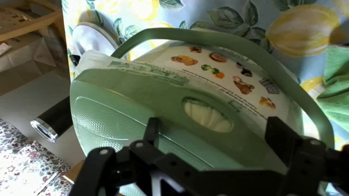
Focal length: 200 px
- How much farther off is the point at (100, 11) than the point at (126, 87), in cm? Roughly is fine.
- 24 cm
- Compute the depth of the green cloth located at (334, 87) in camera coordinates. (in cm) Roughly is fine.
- 25 cm
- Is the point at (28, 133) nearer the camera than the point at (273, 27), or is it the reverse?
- the point at (273, 27)
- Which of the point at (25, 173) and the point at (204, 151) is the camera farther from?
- the point at (25, 173)
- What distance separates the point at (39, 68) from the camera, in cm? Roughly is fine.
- 130 cm
